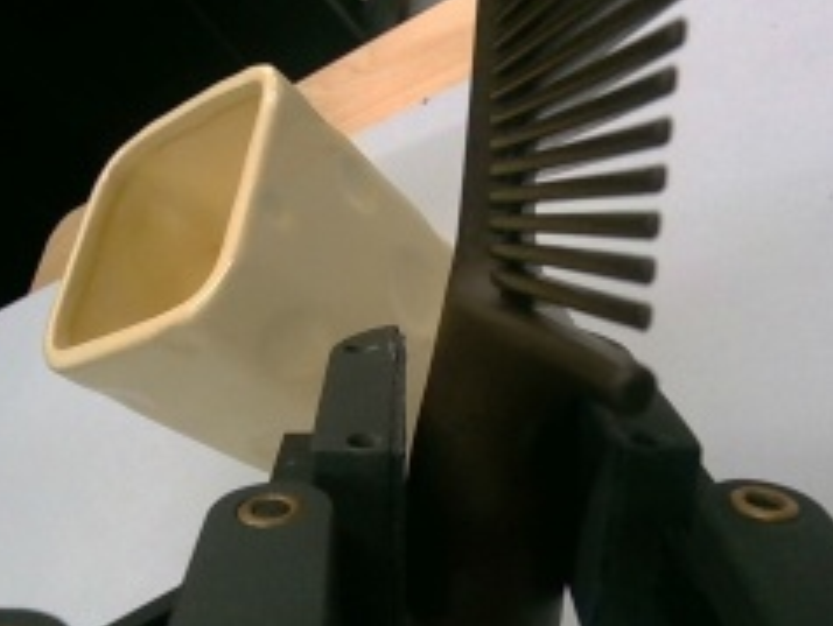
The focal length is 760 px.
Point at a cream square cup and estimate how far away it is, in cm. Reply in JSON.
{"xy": [257, 250], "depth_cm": 17.7}
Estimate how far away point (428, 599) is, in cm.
8.9
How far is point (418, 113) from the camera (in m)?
0.346
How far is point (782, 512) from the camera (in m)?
0.074
